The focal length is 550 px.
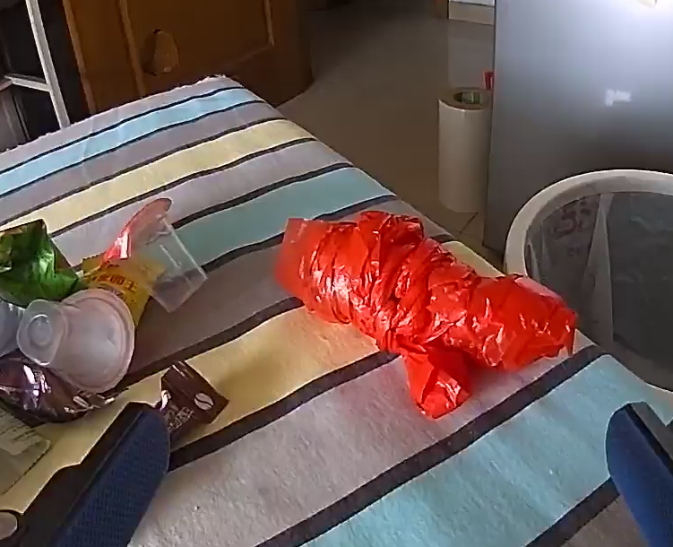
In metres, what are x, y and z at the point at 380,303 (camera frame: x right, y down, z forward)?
(0.016, 0.011, 0.205)

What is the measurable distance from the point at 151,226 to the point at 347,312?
10.3cm

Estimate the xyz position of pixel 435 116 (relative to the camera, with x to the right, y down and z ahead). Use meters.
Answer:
(0.296, -0.478, 1.610)

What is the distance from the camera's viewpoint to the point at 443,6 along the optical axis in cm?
251.4

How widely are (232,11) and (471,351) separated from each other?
1522 millimetres

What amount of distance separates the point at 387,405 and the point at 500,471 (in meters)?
0.05

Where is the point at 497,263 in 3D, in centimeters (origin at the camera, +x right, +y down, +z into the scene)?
(30.8, -1.8, 102.4)

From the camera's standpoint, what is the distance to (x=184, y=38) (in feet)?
4.47

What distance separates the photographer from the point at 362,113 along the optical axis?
1.66 metres

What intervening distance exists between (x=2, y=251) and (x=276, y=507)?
0.536 feet

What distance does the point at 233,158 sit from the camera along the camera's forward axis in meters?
0.39

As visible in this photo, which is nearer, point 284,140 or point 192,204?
point 192,204

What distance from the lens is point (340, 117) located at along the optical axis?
1644 mm

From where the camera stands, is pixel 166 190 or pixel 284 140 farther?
pixel 284 140

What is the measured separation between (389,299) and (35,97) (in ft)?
4.36

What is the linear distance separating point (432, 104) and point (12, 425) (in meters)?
1.65

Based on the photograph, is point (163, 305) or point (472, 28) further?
point (472, 28)

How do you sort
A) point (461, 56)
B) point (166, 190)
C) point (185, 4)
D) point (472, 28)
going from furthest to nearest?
1. point (472, 28)
2. point (461, 56)
3. point (185, 4)
4. point (166, 190)

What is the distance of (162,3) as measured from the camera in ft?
4.14

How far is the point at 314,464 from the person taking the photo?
19.3 centimetres

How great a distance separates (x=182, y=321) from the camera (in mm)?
261

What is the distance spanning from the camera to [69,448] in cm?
20.6

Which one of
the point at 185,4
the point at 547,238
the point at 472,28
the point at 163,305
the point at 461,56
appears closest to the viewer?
the point at 163,305
